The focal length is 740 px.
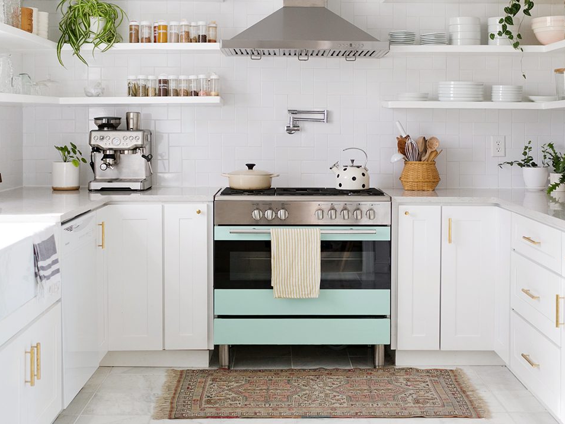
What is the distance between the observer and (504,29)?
13.3 ft

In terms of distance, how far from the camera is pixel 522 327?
3327 millimetres

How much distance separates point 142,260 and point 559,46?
2.42 meters

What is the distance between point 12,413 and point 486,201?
2.42 meters

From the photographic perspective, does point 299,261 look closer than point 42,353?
No

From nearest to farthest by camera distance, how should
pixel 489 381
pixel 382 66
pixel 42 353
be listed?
pixel 42 353 < pixel 489 381 < pixel 382 66

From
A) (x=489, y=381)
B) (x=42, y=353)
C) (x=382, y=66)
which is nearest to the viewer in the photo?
(x=42, y=353)

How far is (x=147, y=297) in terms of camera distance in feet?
12.4

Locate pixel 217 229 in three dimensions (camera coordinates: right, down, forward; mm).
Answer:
(-325, 90, 3739)

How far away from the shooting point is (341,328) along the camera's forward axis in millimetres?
3773

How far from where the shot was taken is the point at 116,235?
3747mm

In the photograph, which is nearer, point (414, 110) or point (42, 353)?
point (42, 353)

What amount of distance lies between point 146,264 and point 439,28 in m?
2.16

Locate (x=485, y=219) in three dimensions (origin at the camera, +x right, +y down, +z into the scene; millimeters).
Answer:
(1035, 36, 3748)

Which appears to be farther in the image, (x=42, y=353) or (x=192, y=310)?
(x=192, y=310)

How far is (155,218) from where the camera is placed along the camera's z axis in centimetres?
375

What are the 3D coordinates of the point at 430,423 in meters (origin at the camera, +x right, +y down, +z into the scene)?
(0.63, 0.89, 3.12)

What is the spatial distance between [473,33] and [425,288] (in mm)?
1467

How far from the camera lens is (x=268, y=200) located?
12.2 ft

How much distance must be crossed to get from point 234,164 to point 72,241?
143cm

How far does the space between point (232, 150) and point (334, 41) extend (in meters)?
0.95

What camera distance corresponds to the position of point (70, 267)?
3.12 metres

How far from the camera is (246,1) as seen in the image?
4295 mm
